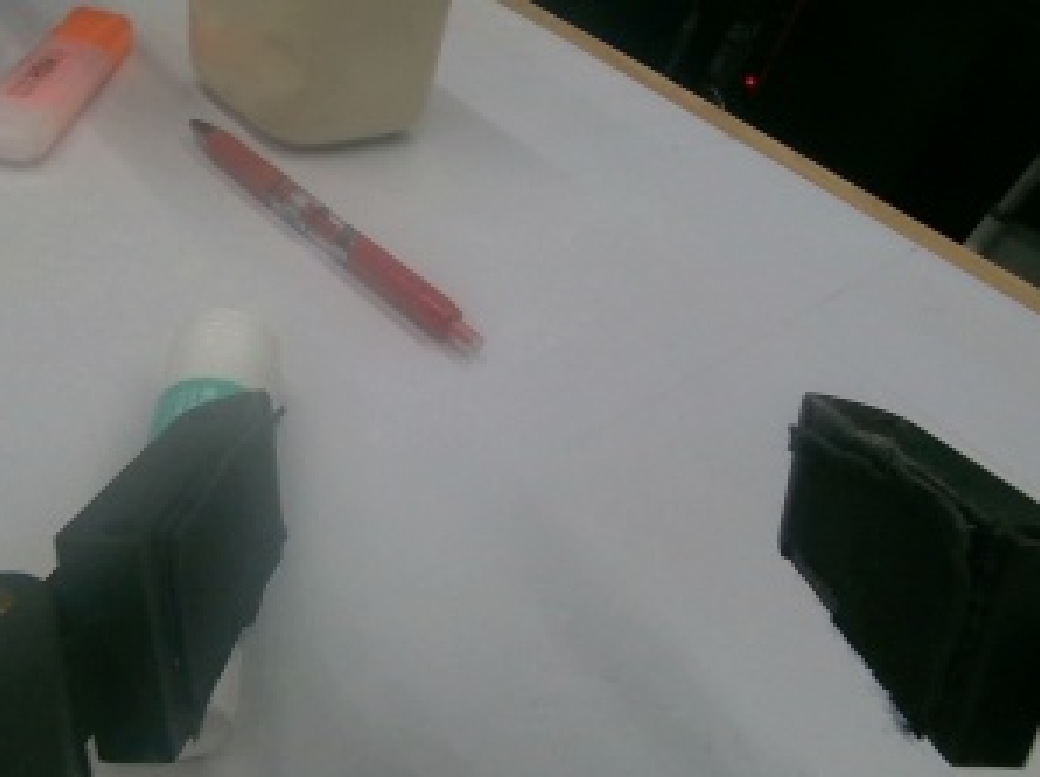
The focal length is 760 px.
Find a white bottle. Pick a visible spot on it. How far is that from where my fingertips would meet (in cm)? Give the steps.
Where the fingertips would meet: at (531, 464), depth ≈ 11.2 cm
White bottle: at (320, 64), depth ≈ 27.0 cm
Forward = object depth - fingertip depth = 27.0 - 11.2 = 15.8 cm
Right of the fingertips ≈ -6.3 cm
Down from the fingertips ≈ -13.3 cm
Straight-line distance = √(forward² + right² + down²) = √(15.8² + (-6.3)² + (-13.3)²) = 21.6 cm
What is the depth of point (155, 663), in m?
0.066
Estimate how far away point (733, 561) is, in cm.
19.5
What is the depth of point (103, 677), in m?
0.066
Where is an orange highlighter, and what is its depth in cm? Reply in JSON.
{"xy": [22, 113], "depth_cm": 24.2}
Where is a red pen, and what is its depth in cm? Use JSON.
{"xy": [376, 271], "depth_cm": 23.8}
